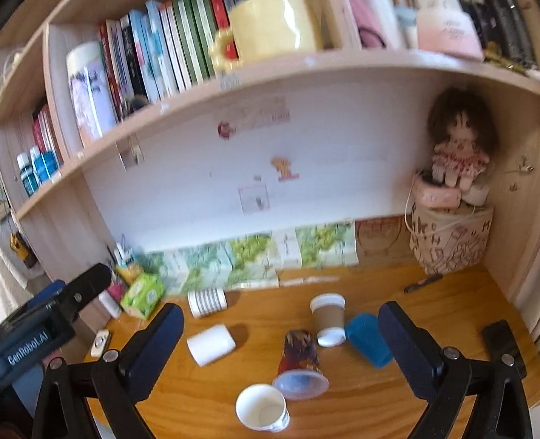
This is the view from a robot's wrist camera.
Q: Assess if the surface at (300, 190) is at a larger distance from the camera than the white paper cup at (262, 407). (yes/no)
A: Yes.
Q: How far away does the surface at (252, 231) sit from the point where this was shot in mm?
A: ~625 mm.
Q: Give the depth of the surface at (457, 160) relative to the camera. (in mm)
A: ~355 mm.
